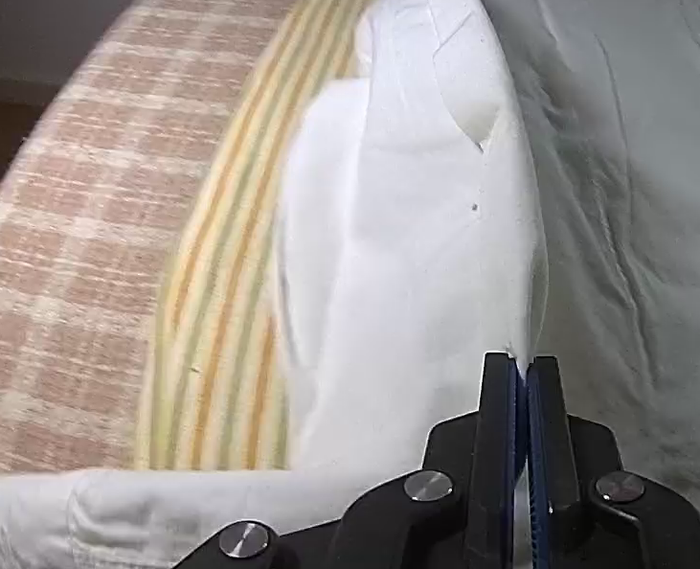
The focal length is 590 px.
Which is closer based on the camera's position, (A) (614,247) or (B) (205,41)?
(A) (614,247)

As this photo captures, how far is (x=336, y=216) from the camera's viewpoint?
22.0 centimetres

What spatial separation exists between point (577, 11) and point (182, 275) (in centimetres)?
29.5

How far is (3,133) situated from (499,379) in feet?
2.843

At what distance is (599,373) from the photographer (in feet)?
0.617

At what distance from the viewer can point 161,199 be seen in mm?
239

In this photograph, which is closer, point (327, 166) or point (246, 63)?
point (327, 166)

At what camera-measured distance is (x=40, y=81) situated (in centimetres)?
74.9

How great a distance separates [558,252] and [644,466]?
0.087 m

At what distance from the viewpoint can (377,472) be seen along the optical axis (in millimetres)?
155

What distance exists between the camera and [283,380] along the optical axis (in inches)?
7.74

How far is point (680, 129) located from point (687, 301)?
0.121 m

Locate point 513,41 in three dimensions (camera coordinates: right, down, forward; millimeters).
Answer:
(90, -140, 308)

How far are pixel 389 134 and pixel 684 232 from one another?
14.1 cm

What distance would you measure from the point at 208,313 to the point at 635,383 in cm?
15.3

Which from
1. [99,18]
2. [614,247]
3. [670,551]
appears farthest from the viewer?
[99,18]

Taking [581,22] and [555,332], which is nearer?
[555,332]

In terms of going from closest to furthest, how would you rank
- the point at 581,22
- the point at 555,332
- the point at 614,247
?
the point at 555,332 < the point at 614,247 < the point at 581,22

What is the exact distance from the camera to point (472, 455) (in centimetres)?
9.2

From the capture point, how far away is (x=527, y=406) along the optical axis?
0.357ft

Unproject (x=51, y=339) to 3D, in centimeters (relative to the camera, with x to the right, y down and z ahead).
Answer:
(-11.4, 2.3, 20.2)

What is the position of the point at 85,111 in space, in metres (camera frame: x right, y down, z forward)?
(-0.137, -0.079, 0.267)

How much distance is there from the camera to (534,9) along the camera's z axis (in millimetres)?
332
